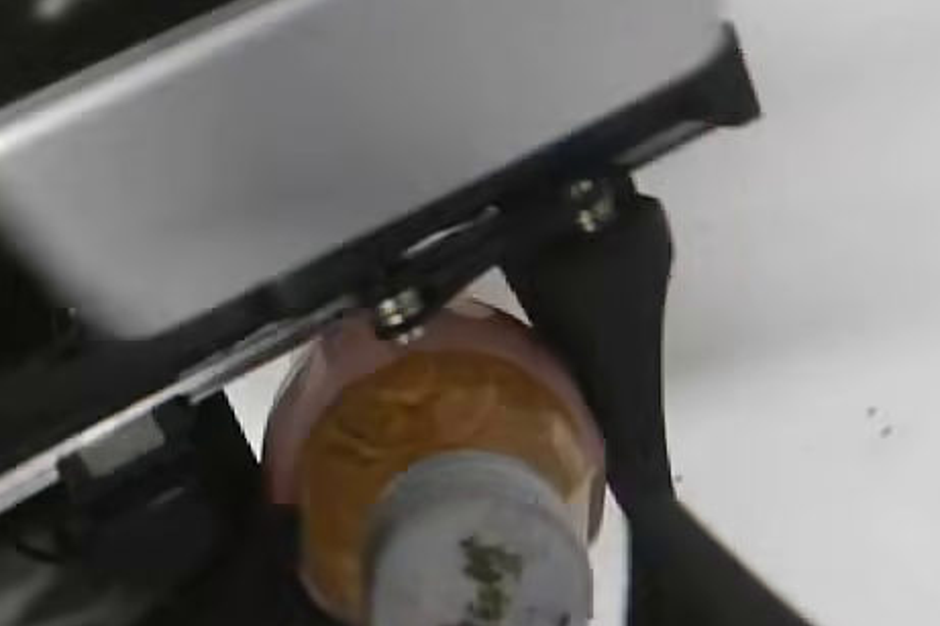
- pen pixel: Not visible.
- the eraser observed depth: Not in view.
